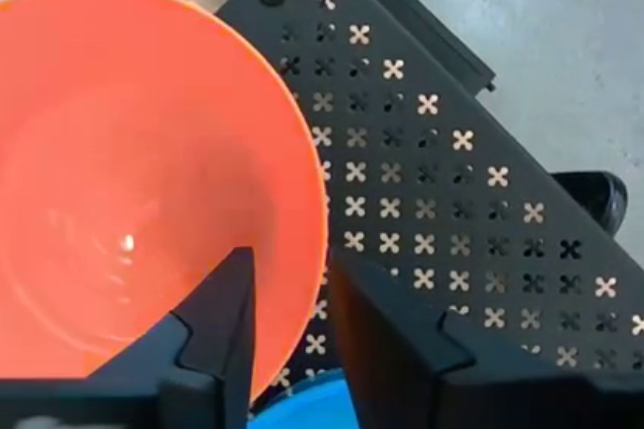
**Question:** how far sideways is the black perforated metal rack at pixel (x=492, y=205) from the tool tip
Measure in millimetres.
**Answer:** 65 mm right, roughly.

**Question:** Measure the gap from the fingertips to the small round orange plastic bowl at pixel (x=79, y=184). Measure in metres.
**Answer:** approx 0.082 m

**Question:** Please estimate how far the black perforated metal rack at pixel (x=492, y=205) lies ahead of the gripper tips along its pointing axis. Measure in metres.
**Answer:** Looks like 0.053 m.

